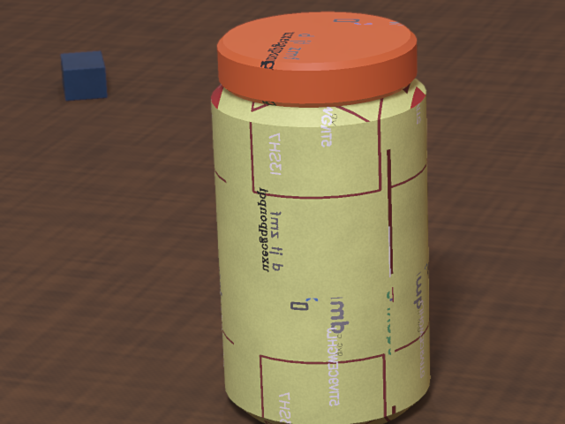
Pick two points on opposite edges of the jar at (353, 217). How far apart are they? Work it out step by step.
Actual size ≈ 7.1 cm
Opposite edges: (217, 219), (427, 217)
Size in pixels = sqrt((427 - 217)^2 + (219 - 217)^2) = 210 px
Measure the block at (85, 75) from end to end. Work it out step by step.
Actual size ≈ 2.2 cm
Opposite edges: (62, 77), (105, 74)
Size in pixels = sqrt((105 - 62)^2 + (77 - 74)^2) = 43 px
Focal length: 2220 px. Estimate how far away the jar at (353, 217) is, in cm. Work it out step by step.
Depth = focal length * actual size / size in pixels = 2220 * 7.1 / 210 = 75.1 cm
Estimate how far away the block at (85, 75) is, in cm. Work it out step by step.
Depth = focal length * actual size / size in pixels = 2220 * 2.2 / 43 = 113.6 cm
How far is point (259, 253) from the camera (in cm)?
73.6
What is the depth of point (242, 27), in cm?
75.5
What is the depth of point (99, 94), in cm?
113.4
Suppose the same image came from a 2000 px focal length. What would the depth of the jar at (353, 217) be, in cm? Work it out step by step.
Depth = focal length * actual size / size in pixels = 2000 * 7.1 / 210 = 67.6 cm
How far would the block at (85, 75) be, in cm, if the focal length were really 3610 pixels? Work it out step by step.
Depth = focal length * actual size / size in pixels = 3610 * 2.2 / 43 = 184.7 cm
